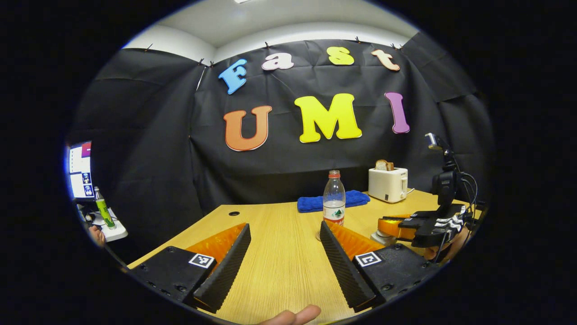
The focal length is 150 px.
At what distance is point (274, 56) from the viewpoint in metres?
0.73

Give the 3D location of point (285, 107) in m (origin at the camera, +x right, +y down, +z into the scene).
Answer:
(-0.013, -0.352, 0.717)

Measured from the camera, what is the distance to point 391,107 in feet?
1.97

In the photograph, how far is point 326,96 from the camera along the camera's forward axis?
26.81 inches

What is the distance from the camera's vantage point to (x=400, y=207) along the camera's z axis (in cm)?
41.3

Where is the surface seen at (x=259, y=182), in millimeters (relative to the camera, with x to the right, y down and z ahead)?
(-142, 96, 725)

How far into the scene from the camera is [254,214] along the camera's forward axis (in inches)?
22.26

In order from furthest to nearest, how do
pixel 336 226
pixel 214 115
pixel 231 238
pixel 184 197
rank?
pixel 214 115 > pixel 184 197 > pixel 336 226 > pixel 231 238

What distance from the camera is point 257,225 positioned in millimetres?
453

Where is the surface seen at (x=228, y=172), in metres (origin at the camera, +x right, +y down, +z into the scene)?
(-0.316, 0.043, 0.731)

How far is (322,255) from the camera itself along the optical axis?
26.3cm

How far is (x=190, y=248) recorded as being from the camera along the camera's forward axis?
0.08m

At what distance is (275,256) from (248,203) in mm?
515

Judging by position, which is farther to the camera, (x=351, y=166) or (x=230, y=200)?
(x=230, y=200)

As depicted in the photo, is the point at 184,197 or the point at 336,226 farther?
the point at 184,197

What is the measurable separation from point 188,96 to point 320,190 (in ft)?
3.46

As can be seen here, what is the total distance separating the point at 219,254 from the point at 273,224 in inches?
16.12

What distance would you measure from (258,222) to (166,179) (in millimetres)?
541

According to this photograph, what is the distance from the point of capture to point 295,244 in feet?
1.07

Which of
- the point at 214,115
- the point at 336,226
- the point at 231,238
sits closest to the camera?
the point at 231,238

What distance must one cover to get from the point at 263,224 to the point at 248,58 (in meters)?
1.20

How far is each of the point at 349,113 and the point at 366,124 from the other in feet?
0.36
